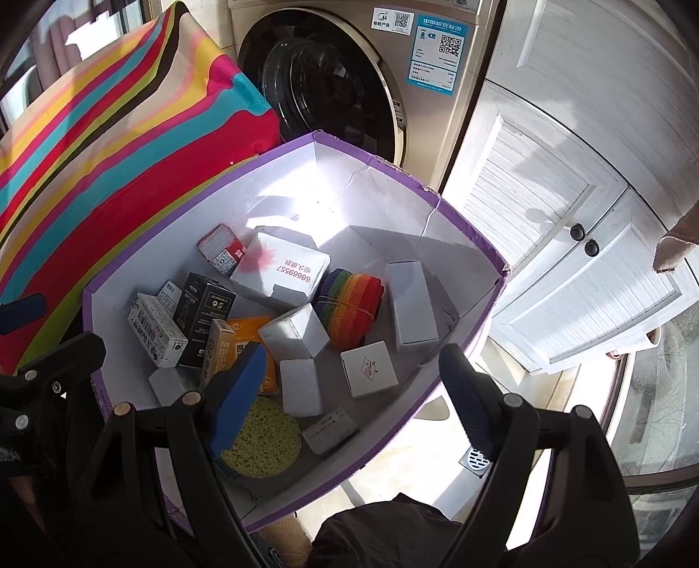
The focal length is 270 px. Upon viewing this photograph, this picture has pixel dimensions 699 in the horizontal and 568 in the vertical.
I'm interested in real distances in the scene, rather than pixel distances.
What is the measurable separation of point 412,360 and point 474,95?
15.06 inches

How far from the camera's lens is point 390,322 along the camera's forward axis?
0.245 metres

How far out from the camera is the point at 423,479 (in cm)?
53.0

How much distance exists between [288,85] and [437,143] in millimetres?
422

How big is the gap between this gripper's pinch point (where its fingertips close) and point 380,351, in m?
0.086

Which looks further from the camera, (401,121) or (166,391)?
(401,121)

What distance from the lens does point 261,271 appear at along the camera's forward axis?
25.0 centimetres

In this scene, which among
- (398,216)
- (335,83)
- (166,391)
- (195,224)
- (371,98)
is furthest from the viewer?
(335,83)

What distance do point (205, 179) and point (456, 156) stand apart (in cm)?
40.7

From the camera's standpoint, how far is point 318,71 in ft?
1.642

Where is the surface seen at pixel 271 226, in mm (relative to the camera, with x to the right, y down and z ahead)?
(-98, -54, 308)

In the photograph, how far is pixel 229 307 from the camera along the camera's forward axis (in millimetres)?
225

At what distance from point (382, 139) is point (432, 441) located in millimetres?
707

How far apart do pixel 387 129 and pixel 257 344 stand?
365 millimetres

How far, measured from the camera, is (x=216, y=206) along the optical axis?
0.734ft

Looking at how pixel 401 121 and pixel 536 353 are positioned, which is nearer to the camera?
pixel 401 121

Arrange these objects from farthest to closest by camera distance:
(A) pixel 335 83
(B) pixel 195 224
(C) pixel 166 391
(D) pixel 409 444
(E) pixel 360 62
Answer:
(D) pixel 409 444
(A) pixel 335 83
(E) pixel 360 62
(B) pixel 195 224
(C) pixel 166 391

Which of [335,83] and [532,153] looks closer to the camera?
[532,153]

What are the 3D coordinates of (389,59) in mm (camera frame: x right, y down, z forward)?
(48, -290, 282)

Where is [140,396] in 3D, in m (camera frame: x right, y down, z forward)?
(-0.182, 0.106, 0.155)

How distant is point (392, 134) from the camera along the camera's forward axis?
35.9 cm

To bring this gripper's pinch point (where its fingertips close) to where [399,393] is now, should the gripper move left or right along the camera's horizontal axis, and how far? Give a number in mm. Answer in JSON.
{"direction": "right", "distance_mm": 39}

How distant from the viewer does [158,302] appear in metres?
0.208

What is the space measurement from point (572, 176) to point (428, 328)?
338mm

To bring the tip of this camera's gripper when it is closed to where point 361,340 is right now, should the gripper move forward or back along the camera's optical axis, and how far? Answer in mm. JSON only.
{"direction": "forward", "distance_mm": 103}

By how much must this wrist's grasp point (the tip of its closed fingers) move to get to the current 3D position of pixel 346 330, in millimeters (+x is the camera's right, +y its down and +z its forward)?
(-7, 14, 96)

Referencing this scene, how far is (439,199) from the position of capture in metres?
0.217
